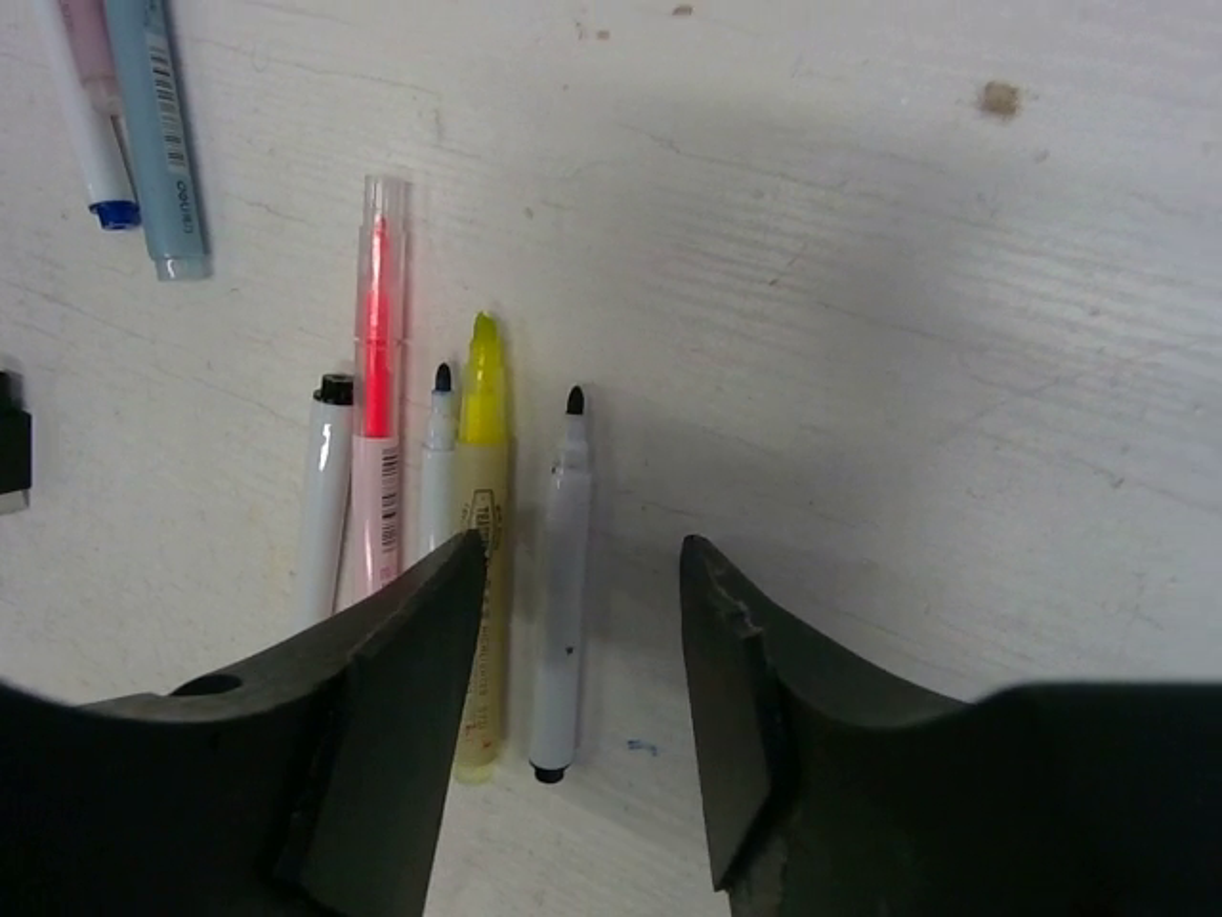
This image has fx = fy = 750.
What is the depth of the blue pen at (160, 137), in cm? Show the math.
Actual size ≈ 1.2 cm
Edges: (129, 143), (186, 133)
Apparent size = √((186 - 129)² + (143 - 133)²) = 58 px
Depth = focal length · actual size / apparent size = 750 · 1.2 / 58 = 15.5 cm
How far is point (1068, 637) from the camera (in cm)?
13.2
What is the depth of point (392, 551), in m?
0.172
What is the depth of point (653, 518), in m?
0.153
